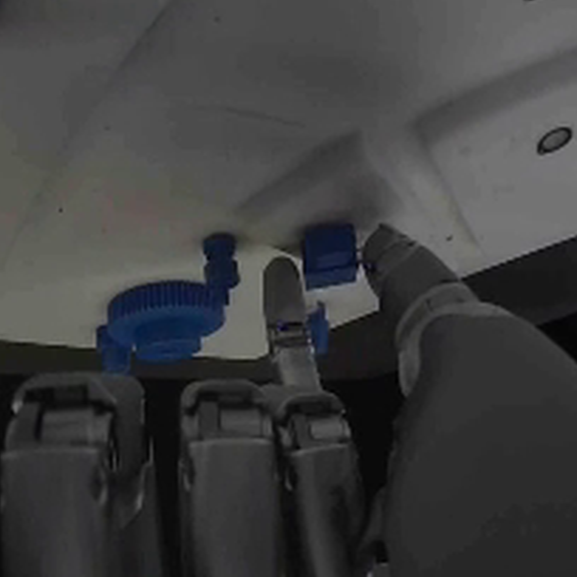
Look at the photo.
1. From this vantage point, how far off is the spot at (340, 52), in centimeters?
8.4
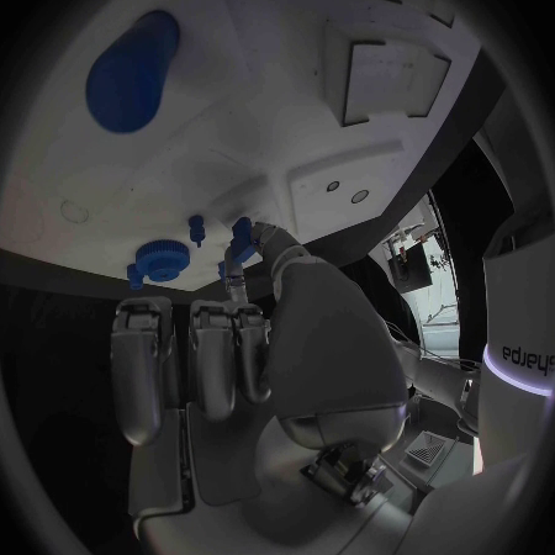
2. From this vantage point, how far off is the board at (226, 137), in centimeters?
8.1
